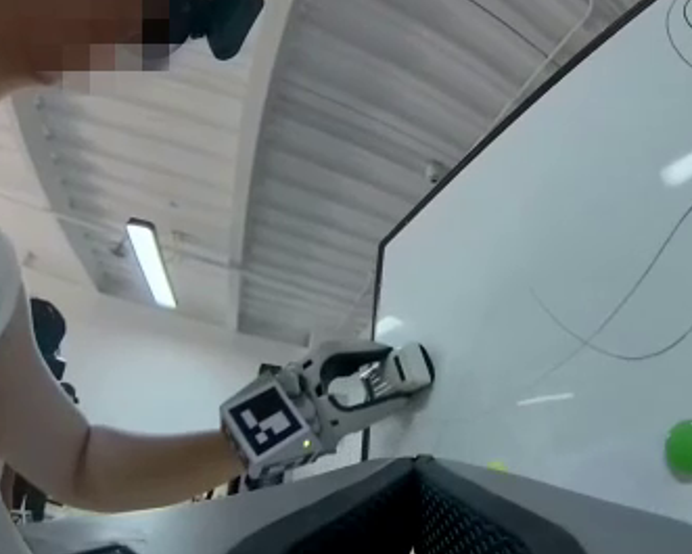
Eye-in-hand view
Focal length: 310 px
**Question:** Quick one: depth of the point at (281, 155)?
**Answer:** 2.01 m.

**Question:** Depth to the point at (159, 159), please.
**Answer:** 2.11 m.

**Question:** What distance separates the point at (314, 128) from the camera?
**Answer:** 1.83 m.

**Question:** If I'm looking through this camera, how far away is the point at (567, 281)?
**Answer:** 0.23 m.

